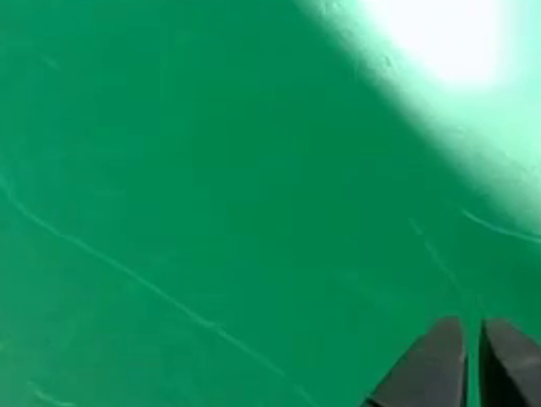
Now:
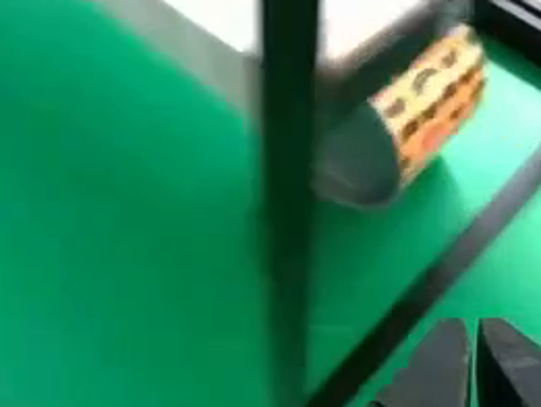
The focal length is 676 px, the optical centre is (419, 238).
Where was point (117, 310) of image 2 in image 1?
[320, 170]
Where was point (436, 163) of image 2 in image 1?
out of view
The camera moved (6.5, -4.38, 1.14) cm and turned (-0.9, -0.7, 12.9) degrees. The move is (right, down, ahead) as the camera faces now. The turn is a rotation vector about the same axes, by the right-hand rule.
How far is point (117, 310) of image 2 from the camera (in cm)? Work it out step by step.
Match in image 1: (320, 170)
Lens distortion: small
With the camera's turn undone = (320, 170) rotated by (0.9, 0.7, -12.9) degrees = (314, 182)
Parallax in x = 314 − 117 = 197 px
Pixels from centre = 314 − 419 = -105 px
Depth = (focal length × move right − pixels from centre × move ahead) ÷ parallax = (676 × 6.5 − (-105) × 1.14) ÷ 197 = (4394 − (-119.7)) ÷ 197 = 4513.7 ÷ 197 = 22.9 cm
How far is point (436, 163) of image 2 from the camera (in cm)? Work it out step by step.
Match in image 1: out of view, so can't triangulate
Depth by eye ≈ 28.8 cm
